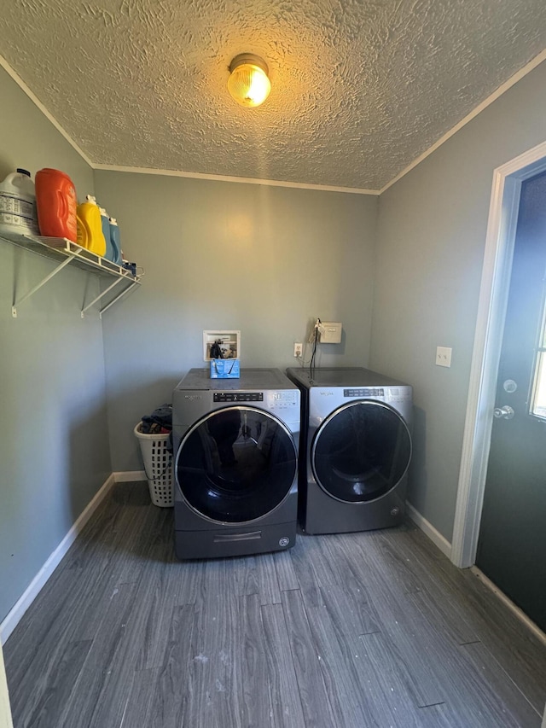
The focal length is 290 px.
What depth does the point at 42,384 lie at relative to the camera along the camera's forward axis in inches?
54.7

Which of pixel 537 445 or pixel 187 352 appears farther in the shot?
pixel 187 352

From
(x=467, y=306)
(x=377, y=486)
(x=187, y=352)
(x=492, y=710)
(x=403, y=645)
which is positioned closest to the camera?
(x=492, y=710)

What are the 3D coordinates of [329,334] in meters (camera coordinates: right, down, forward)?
(0.45, -0.23, 2.26)

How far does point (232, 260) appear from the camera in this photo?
213 centimetres

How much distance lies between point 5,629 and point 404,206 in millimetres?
2977

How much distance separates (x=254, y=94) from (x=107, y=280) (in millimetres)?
1458

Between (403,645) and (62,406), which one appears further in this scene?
(62,406)

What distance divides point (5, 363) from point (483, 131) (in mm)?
2339

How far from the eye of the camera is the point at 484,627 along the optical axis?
121 cm

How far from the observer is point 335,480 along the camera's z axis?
1.66 metres

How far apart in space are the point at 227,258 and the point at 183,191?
1.74ft

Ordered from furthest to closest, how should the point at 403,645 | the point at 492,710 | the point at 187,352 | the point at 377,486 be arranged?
the point at 187,352 → the point at 377,486 → the point at 403,645 → the point at 492,710

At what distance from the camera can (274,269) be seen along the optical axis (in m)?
2.18

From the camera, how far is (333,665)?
1078mm

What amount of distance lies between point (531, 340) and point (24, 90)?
250 centimetres

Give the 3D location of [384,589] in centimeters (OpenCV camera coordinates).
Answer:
(54, 109, 139)

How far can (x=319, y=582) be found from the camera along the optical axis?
4.67ft

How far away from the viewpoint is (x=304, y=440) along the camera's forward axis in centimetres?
164

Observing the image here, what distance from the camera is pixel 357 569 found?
150cm

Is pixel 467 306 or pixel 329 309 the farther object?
pixel 329 309

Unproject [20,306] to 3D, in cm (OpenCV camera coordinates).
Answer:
(-110, -25, 124)

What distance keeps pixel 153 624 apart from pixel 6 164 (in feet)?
6.59
